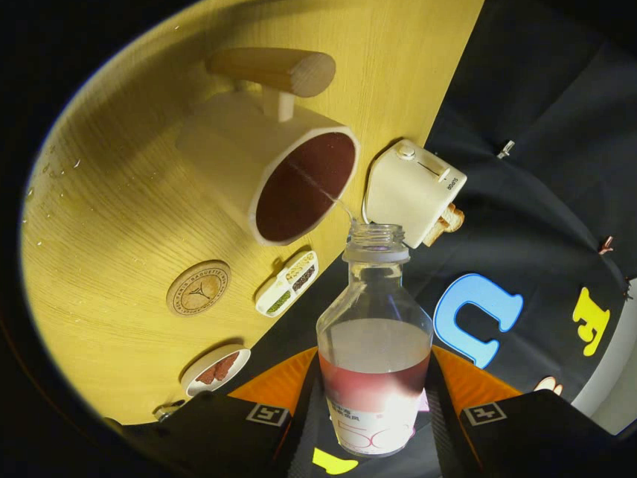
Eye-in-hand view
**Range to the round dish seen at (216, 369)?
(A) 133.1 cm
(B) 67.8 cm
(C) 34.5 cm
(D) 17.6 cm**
C

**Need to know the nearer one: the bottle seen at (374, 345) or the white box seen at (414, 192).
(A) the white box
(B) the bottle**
B

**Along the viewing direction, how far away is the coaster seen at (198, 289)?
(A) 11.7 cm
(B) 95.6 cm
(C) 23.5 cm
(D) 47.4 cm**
C

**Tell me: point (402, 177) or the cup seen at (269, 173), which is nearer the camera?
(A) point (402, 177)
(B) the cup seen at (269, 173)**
B

